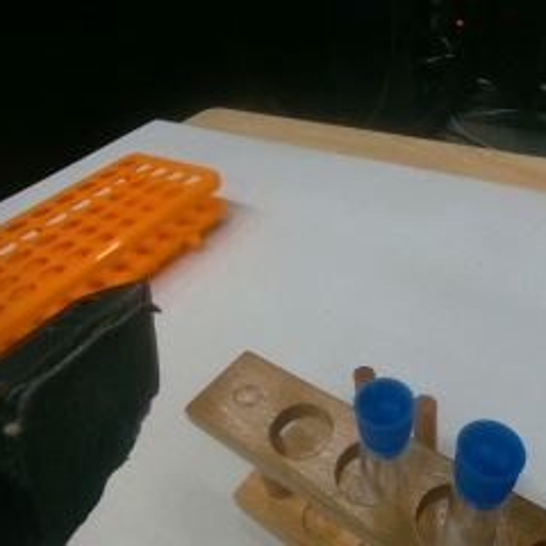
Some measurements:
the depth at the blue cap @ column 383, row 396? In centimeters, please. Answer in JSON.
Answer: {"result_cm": 13.8}
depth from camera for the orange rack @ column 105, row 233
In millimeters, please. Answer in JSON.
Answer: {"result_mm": 370}
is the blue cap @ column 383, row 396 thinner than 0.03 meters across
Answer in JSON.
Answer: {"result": true}
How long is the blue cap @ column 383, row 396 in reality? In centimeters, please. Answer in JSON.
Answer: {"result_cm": 2.2}
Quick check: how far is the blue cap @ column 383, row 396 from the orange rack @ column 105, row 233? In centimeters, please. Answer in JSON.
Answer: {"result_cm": 30.7}
